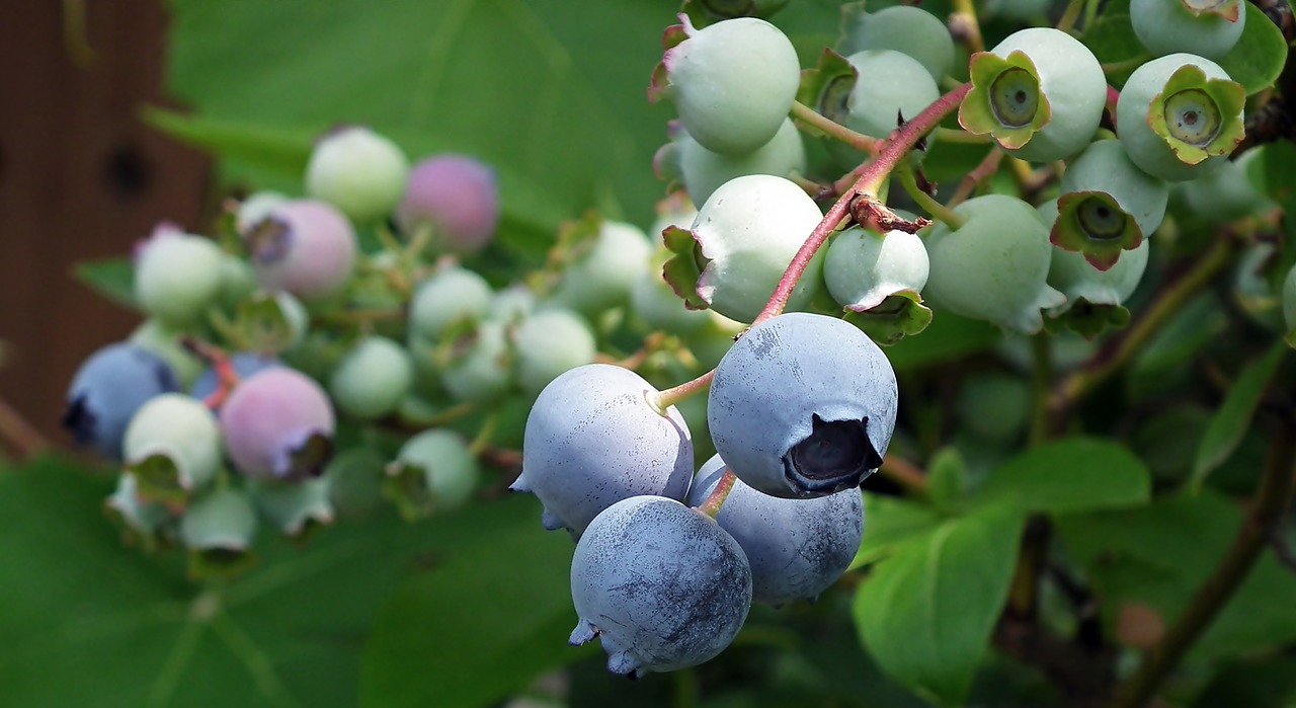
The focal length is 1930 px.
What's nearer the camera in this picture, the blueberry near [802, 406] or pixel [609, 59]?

blueberry near [802, 406]

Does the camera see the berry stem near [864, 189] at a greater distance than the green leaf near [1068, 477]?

Nope

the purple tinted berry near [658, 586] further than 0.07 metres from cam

Yep

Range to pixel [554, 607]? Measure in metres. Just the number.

0.248

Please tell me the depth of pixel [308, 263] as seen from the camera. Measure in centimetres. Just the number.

24.5

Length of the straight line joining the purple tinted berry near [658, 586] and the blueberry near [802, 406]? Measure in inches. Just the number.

0.7

